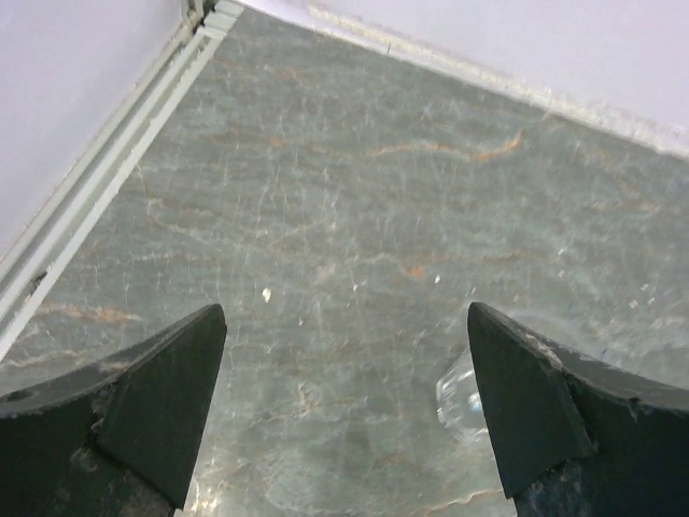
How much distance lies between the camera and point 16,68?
1.006 feet

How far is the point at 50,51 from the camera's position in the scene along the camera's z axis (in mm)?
329

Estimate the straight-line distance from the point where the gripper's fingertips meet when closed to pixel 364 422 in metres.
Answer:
0.179

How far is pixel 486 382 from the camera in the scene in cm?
13.0

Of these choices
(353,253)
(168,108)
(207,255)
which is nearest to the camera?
(207,255)

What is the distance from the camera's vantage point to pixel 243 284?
0.331 metres

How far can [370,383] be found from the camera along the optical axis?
31.2 cm

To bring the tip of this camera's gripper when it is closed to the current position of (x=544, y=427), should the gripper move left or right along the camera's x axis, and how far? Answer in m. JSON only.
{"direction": "right", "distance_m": 0.045}

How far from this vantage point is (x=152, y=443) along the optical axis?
9.4 centimetres

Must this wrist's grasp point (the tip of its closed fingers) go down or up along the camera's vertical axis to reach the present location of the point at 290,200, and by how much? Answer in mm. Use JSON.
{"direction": "up", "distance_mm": 70}

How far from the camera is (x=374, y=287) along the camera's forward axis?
349mm

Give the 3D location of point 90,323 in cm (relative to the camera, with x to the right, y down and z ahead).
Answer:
(-18.6, 4.7, 29.8)

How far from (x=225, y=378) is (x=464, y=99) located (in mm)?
387

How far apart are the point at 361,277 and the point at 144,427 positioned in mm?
267

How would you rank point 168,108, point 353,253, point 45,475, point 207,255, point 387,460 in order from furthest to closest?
point 168,108 > point 353,253 > point 207,255 > point 387,460 > point 45,475

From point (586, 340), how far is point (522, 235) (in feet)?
0.357

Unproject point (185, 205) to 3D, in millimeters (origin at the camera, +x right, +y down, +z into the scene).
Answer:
(-140, -45, 354)

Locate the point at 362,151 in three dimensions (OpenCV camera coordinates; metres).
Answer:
(0.011, -0.105, 0.414)

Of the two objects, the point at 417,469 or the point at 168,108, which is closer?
the point at 417,469

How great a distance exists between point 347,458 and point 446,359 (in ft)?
0.348

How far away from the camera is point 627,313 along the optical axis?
14.95 inches

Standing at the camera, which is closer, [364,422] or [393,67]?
[364,422]

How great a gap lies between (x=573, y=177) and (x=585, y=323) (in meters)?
0.169

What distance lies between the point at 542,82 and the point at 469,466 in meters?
0.420

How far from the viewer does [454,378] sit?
1.065ft

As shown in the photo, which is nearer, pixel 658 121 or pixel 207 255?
pixel 207 255

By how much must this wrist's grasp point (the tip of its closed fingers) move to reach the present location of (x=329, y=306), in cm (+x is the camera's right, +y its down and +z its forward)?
(-1.4, 1.9, 18.5)
